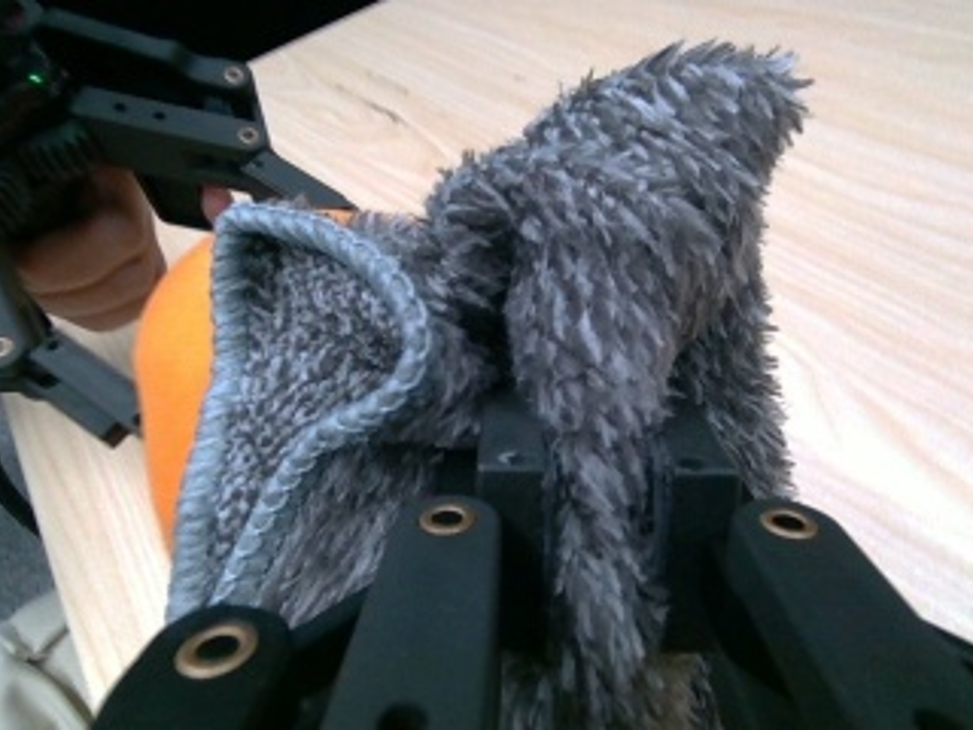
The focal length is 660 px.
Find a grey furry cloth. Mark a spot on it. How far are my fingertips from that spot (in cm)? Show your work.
Where the fingertips would meet: at (565, 403), depth ≈ 11.2 cm
Grey furry cloth: at (570, 281), depth ≈ 8.0 cm
Forward = object depth - fingertip depth = 8.0 - 11.2 = -3.2 cm
Right of the fingertips ≈ -0.2 cm
Down from the fingertips ≈ -1.7 cm
Straight-line distance = √(forward² + right² + down²) = √((-3.2)² + (-0.2)² + (-1.7)²) = 3.6 cm
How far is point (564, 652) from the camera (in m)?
0.07
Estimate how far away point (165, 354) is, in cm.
11.8
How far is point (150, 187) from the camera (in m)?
0.20
